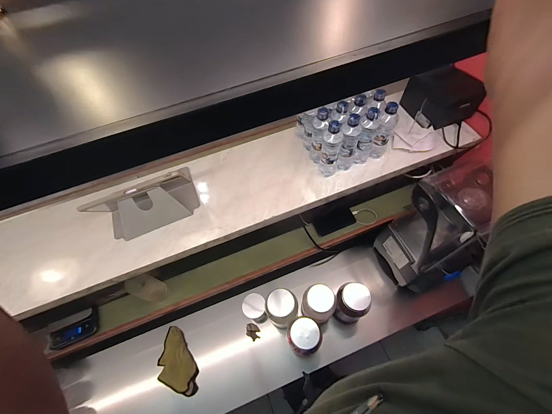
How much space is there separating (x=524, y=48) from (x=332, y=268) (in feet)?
4.36

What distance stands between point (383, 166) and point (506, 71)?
2.042 ft

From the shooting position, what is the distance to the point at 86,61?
52.8 centimetres

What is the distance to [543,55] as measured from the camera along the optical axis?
7.37 inches

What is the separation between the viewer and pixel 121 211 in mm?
690

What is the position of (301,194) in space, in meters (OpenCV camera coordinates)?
(0.078, -0.040, 0.770)

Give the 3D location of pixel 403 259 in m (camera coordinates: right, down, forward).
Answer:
(0.473, 0.195, 0.921)

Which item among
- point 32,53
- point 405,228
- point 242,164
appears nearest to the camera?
point 32,53

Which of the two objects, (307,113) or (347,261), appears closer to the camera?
(307,113)

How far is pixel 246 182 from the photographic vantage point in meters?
0.80

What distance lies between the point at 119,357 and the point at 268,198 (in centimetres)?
108.1

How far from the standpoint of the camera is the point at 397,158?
2.638 feet

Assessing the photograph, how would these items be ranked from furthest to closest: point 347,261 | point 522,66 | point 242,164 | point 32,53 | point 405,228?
1. point 347,261
2. point 405,228
3. point 242,164
4. point 32,53
5. point 522,66

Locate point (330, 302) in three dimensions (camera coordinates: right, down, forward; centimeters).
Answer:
(18.3, 32.3, 84.2)

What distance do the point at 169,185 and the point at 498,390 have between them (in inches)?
31.15

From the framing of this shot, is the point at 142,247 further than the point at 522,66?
Yes

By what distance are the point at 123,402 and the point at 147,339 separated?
247mm

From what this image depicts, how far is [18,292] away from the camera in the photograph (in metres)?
0.77

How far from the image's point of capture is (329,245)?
3.142ft

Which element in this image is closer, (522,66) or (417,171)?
(522,66)

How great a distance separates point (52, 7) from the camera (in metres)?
0.43

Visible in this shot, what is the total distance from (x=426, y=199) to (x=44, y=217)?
3.933 ft

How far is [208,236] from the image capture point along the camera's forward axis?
2.403 ft
